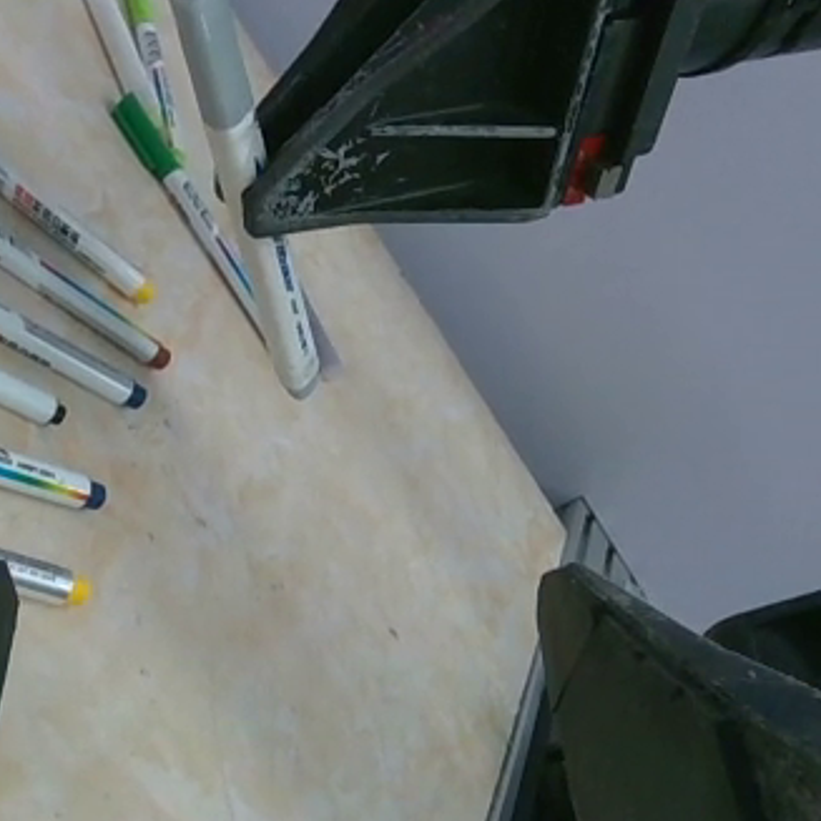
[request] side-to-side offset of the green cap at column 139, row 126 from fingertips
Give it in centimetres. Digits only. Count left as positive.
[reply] +6.5
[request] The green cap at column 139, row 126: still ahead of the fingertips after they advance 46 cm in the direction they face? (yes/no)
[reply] No
